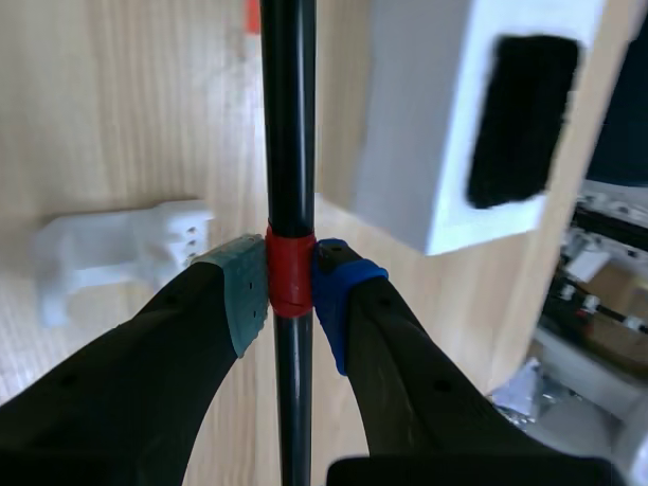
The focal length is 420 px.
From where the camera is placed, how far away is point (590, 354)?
2.037 metres

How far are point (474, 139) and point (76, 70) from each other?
0.202m

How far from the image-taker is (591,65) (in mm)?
386

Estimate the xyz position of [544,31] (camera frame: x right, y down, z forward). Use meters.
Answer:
(0.121, -0.116, 0.222)

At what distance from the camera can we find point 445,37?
0.686 feet

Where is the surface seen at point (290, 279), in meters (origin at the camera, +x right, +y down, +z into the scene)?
(-0.009, 0.009, 0.109)

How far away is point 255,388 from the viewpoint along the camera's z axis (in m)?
0.329

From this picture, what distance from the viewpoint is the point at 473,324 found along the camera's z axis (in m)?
0.466

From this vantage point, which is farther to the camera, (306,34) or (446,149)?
(446,149)

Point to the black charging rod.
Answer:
[288, 118]

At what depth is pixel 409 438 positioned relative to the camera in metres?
0.061

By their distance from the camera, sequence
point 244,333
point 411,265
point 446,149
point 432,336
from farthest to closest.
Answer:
point 432,336
point 411,265
point 446,149
point 244,333

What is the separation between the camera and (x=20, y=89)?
0.180 metres

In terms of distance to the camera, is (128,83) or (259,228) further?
(259,228)

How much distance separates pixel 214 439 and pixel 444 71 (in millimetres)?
311

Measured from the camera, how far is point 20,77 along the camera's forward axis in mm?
179

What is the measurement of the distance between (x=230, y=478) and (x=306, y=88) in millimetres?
367

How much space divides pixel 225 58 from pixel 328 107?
0.071 meters
